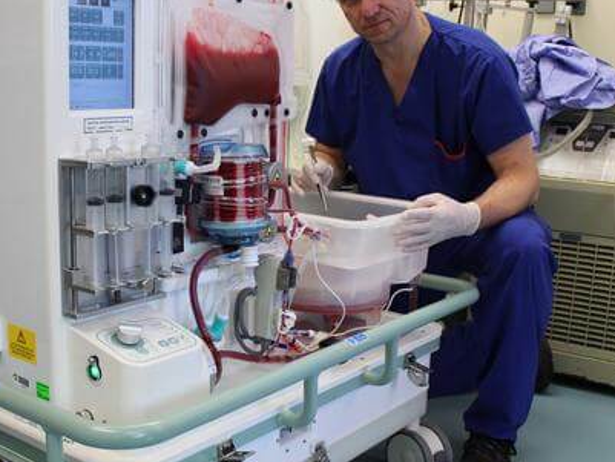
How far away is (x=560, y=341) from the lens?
2.48m

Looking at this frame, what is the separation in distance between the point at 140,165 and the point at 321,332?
2.21 ft

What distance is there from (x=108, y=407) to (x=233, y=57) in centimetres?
60

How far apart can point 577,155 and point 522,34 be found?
0.85 m

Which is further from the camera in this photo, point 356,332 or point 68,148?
point 356,332

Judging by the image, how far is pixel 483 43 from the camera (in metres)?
1.96

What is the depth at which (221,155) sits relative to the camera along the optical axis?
1.36 metres

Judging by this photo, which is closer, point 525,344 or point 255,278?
point 255,278

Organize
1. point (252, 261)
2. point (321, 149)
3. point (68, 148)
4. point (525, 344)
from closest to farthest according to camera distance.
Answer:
point (68, 148) → point (252, 261) → point (525, 344) → point (321, 149)

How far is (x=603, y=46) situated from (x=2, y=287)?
2477 mm

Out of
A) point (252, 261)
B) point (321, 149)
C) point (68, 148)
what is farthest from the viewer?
point (321, 149)

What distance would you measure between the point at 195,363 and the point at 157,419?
0.12 metres

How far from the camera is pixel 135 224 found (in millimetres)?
1226

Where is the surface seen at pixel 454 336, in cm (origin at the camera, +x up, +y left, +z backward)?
(-26, -36, -208)

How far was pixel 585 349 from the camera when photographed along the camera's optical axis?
244 centimetres

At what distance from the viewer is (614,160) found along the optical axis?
2.42 metres

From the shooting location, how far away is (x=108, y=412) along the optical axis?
3.78 feet

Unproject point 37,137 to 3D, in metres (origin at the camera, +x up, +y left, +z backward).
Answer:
(0.13, 0.37, -1.12)

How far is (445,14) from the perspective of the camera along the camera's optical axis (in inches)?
136

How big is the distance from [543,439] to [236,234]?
3.83ft

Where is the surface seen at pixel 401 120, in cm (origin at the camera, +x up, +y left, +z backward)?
(27, -22, -202)

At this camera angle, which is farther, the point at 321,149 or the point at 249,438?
the point at 321,149

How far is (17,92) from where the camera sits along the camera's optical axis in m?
1.13
